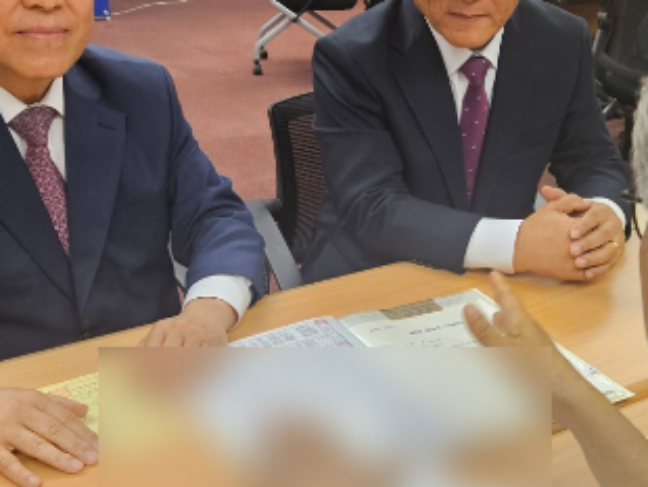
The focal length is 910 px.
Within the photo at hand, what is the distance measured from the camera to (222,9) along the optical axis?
26.0 feet

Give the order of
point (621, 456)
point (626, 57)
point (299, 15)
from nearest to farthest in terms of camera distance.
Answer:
1. point (621, 456)
2. point (626, 57)
3. point (299, 15)

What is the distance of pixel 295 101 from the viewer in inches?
82.0

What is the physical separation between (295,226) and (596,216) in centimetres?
78

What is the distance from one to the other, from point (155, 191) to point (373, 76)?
50cm

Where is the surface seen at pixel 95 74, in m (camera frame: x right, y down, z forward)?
(-0.40, -0.30, 1.64)

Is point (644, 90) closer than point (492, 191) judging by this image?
Yes

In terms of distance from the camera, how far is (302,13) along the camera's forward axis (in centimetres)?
565

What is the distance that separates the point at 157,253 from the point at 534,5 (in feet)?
3.19

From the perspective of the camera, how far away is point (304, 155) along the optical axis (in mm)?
2109

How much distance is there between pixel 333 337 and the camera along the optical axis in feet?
4.53

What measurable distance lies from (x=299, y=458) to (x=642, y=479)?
0.39 metres

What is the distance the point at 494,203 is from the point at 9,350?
3.25ft

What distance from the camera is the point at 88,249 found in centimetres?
153

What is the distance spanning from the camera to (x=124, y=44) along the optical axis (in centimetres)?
657

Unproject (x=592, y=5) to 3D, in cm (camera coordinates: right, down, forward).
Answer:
(177, -157, 584)

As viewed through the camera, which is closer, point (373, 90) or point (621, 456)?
point (621, 456)

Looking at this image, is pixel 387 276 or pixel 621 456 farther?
pixel 387 276

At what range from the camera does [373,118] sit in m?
1.86

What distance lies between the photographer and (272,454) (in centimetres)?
79

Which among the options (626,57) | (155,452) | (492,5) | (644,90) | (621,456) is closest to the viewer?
(644,90)

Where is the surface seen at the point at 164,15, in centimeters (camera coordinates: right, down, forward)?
(-131, -188, 757)

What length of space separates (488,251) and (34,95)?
32.1 inches
